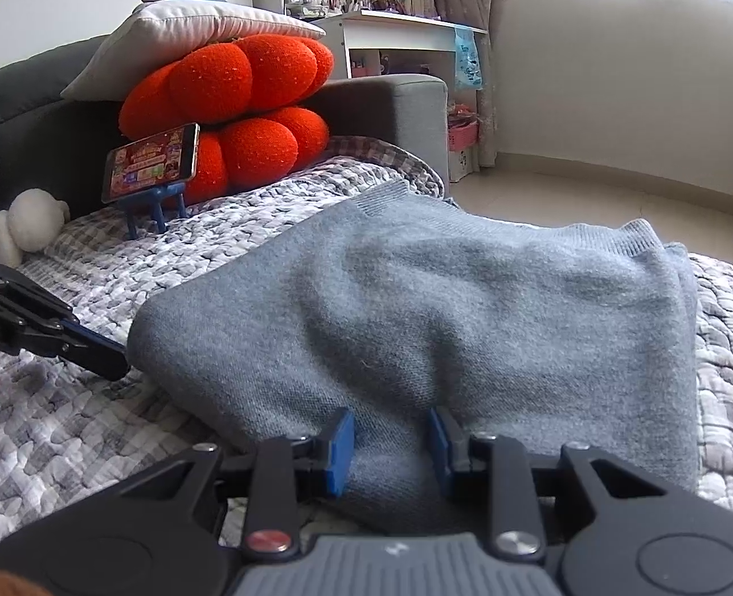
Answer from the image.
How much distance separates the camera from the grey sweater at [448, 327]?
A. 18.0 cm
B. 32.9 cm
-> A
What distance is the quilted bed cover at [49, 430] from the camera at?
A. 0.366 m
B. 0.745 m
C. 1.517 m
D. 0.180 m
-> D
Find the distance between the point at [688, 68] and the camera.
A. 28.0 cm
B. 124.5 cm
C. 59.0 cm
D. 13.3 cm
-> B
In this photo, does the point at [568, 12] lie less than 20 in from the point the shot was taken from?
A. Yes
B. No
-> B
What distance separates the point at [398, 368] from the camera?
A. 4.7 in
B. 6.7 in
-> B
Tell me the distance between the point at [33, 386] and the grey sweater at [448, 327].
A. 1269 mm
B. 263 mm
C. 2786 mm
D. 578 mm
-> B
